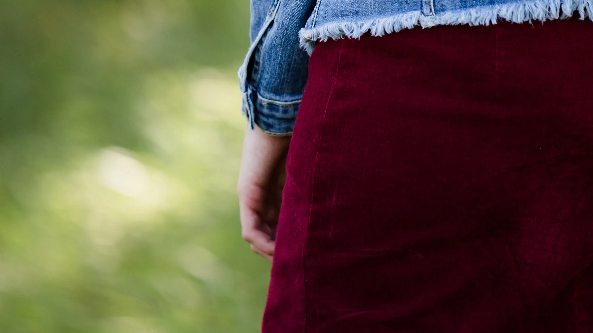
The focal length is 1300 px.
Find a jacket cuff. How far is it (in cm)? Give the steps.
Pixel: (270, 112)
Edge pixels: (242, 100), (294, 123)
Apparent size = √((294 - 242)² + (123 - 100)²) = 57 px
Physical size ≈ 8.0 cm
Depth = focal length × physical size / apparent size = 1300 × 8.0 / 57 = 182.5 cm
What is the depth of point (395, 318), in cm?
165.1
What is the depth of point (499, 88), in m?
1.598
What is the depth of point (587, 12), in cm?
159.7
